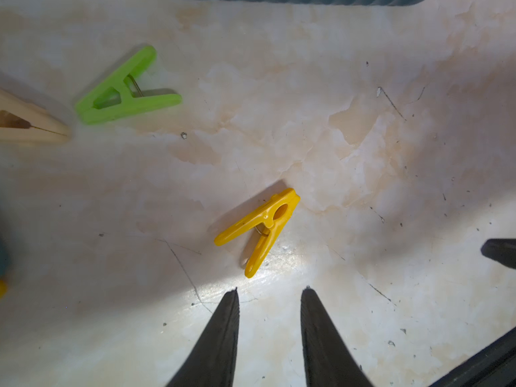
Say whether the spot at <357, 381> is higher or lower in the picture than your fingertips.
lower
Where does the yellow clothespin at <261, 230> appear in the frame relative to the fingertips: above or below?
above
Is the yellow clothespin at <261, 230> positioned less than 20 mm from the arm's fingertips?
no
